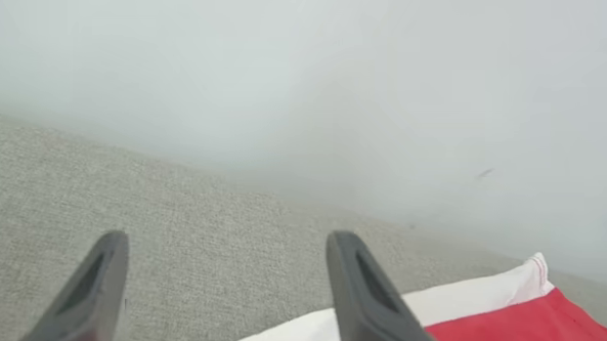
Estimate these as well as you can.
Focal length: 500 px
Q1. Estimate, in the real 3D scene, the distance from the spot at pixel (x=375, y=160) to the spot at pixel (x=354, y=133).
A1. 4.0 cm

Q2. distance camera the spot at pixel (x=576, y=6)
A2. 45.6 cm

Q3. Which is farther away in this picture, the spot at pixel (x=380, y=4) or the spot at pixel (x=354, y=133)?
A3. The spot at pixel (x=354, y=133)

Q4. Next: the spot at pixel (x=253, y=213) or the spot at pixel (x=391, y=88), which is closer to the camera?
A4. The spot at pixel (x=253, y=213)

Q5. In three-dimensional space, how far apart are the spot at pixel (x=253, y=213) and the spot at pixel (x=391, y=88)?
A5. 22.1 cm

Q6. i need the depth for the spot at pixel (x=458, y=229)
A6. 58.2 cm

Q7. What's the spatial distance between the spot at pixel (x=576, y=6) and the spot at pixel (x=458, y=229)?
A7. 24.5 cm

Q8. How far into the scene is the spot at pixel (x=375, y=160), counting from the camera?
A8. 51.2 cm

